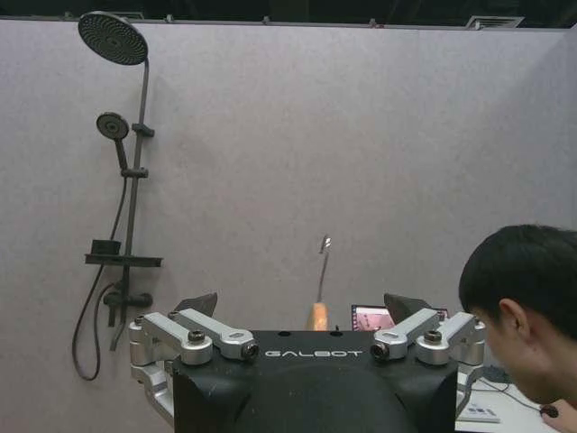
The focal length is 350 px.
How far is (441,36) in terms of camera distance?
1539 mm

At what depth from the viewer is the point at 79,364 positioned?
1467 millimetres

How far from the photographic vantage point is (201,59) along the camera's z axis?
1.593 meters

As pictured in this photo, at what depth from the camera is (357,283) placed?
1463 mm

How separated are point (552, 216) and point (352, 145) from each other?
87.9cm

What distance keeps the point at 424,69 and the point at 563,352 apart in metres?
1.382

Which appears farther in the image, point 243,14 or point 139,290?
point 243,14

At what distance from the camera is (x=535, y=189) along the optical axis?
4.843ft

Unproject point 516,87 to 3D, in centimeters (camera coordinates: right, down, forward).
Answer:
(100.4, -57.1, 152.5)

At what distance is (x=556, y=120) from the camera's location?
4.930 feet

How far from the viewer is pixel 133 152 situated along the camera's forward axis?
5.096ft

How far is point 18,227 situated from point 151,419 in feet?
3.304

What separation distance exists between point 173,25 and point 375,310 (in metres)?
1.477

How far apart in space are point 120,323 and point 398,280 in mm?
1146

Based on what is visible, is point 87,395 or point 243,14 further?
point 243,14

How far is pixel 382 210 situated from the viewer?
1.490 meters

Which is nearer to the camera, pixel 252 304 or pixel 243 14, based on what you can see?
pixel 252 304

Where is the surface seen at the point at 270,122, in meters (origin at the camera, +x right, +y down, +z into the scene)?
(-0.067, -0.422, 1.550)

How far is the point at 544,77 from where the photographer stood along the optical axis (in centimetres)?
152.4

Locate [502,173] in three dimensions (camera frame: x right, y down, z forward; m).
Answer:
(0.921, -0.189, 1.488)

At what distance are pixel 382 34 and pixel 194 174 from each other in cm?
104.2
